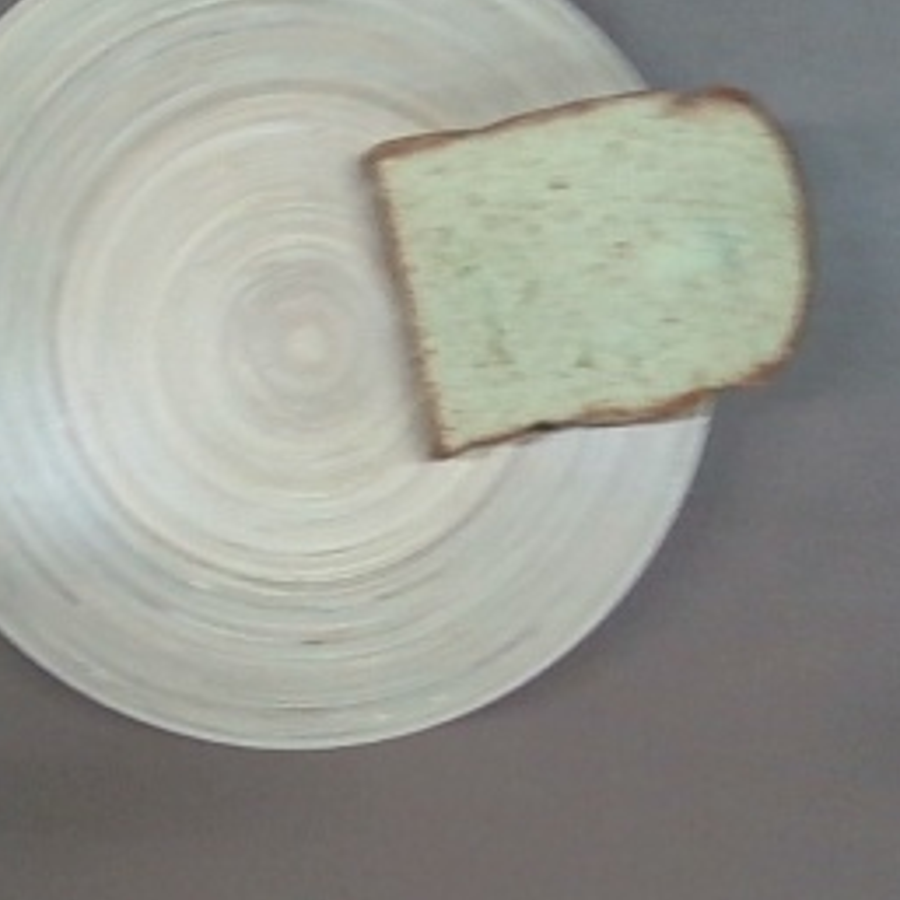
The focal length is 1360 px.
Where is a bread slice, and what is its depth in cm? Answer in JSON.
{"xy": [593, 257], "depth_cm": 47.2}
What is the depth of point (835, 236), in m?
0.517
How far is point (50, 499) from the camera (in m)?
0.516
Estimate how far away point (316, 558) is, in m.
0.528
